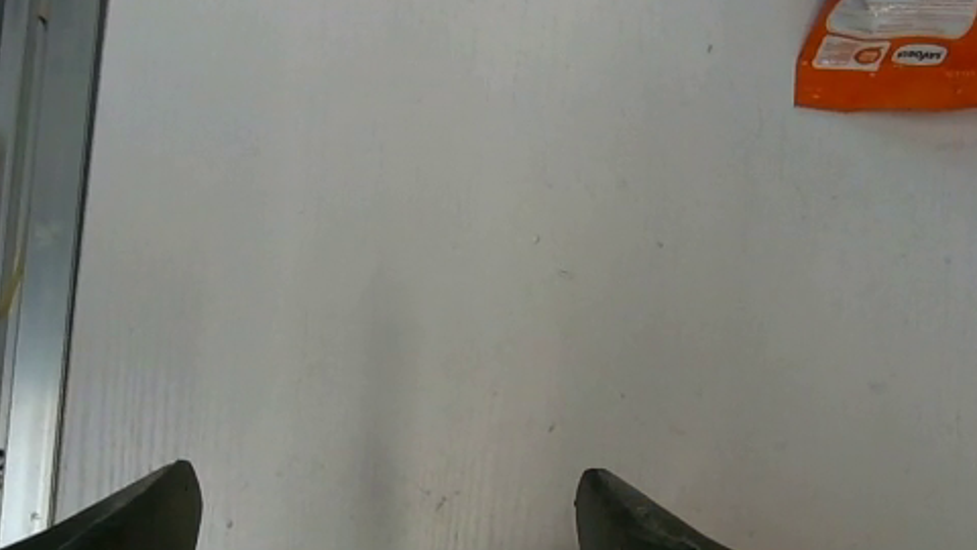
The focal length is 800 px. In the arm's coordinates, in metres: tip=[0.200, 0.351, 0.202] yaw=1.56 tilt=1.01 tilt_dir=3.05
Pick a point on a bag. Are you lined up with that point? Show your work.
Bag: pixel (945, 13)
Where the gripper would land if lowered vertically: (348, 486)
Gap right in the image ≈ 0.247 m
Gap up in the image ≈ 0.202 m
Image right, in the arm's axes = (cos(yaw), sin(yaw)) = (cos(1.56), sin(1.56)) = (0.011, 1.000)
Image up, in the arm's axes = (-sin(yaw), cos(yaw)) = (-1.000, 0.011)
Move = gap right * image right + gap up * image up = 0.247 * (0.011, 1.000) + 0.202 * (-1.000, 0.011) = (-0.199, 0.249) m
Target = tip + move = (0.200, 0.351) + (-0.199, 0.249) = (0.001, 0.600) m
Length of the move = sqrt((-0.199)^2 + 0.249^2) = 0.319 m
Lined up (within 0.02 m)? 0.319 >= 0.02, so no
